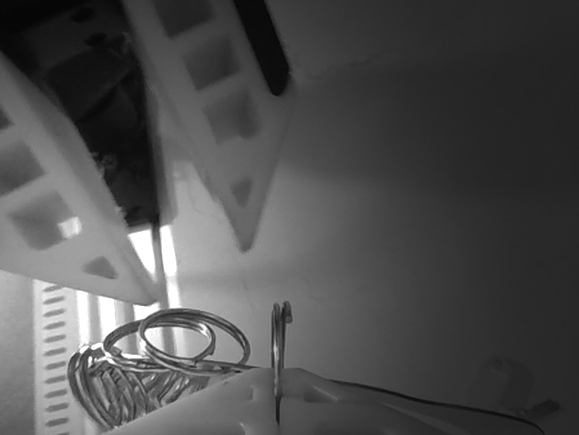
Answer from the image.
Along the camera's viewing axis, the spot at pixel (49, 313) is 42.0 centimeters out.
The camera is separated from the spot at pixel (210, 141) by 10.4 centimeters.
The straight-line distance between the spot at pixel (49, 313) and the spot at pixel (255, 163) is 37.9 centimeters.
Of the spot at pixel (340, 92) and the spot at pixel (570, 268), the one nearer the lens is the spot at pixel (570, 268).
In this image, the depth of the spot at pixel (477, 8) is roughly 48.8 centimeters.
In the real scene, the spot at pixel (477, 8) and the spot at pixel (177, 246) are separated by 36.2 centimeters, point to point.
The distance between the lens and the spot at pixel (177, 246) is 43.0 centimeters.
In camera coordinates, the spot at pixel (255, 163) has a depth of 10.8 centimeters.
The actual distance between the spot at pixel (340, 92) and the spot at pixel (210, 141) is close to 38.4 centimeters.
